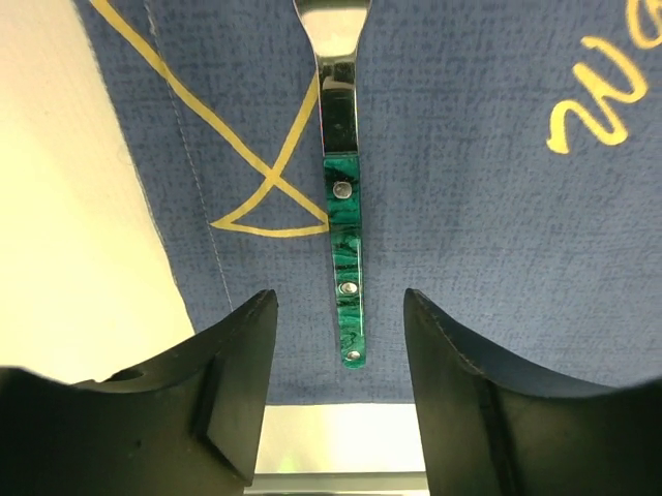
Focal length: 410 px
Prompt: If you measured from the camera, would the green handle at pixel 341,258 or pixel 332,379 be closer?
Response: The green handle at pixel 341,258.

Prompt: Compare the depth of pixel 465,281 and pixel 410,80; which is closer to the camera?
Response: Pixel 410,80.

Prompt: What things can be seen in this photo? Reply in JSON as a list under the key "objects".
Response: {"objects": ["metal utensil with a green handle", "blue cloth with yellow markings", "pale surface", "two black gripper fingers"]}

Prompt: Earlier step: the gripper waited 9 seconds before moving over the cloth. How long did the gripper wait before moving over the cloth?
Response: 9 seconds

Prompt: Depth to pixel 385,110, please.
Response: 5.0 inches.

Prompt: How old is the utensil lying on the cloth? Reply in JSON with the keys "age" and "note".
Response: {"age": null, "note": "The photo can't show how old the utensil is."}

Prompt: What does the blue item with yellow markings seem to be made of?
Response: It seems to be made of woven fabric.

